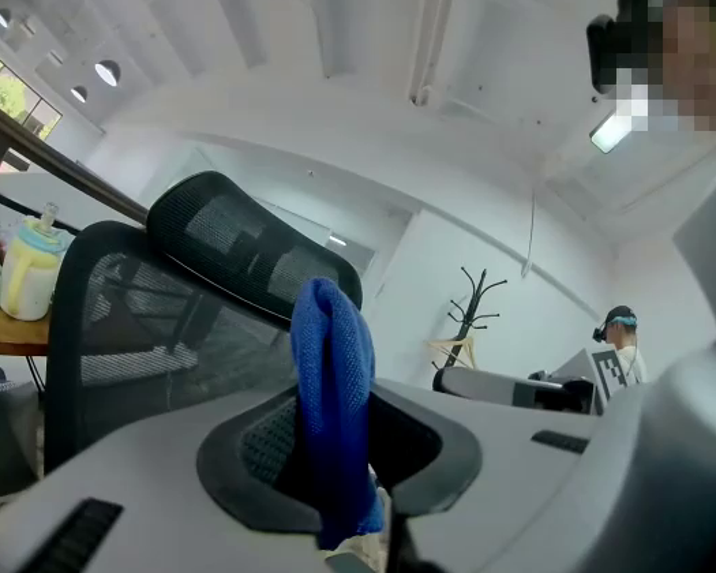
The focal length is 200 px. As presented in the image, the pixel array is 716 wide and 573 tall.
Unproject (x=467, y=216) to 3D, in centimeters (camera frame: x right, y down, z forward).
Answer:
(93.3, -58.5, 161.7)

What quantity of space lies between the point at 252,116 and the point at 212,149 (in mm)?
1594

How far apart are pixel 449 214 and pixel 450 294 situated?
2.144 ft

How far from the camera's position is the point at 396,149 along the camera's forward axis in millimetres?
1714

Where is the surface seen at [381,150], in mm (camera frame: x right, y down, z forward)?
(239, -1252, 1705)

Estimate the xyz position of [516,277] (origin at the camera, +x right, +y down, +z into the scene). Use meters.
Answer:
(1.373, -0.069, 1.589)

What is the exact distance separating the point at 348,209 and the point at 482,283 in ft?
9.517

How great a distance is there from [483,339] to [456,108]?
2361 mm

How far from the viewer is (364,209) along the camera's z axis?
366.4 cm

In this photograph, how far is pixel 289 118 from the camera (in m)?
1.774

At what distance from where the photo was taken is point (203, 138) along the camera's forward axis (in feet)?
6.134

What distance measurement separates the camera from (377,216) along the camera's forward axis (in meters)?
3.669

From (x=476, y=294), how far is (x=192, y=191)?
150.1 centimetres

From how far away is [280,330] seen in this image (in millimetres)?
343

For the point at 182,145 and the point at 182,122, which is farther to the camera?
the point at 182,145

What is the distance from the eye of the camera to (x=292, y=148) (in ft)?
5.574

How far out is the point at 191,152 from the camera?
2469 mm

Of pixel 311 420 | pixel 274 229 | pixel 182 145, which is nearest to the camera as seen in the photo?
pixel 311 420

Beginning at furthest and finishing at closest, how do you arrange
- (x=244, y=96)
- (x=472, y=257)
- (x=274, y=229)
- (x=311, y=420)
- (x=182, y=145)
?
(x=182, y=145) → (x=244, y=96) → (x=472, y=257) → (x=274, y=229) → (x=311, y=420)

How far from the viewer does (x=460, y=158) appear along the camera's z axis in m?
1.722

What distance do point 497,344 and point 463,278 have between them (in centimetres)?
59.9

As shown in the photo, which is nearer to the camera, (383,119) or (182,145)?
(383,119)

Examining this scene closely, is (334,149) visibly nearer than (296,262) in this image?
No
